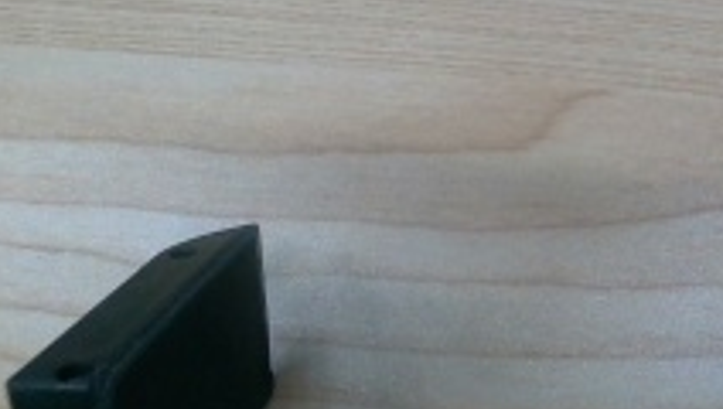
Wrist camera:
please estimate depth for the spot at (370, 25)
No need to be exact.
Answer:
Roughly 15 centimetres.
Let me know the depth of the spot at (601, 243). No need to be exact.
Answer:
Roughly 12 centimetres.
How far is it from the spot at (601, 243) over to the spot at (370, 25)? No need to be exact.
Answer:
Roughly 6 centimetres.
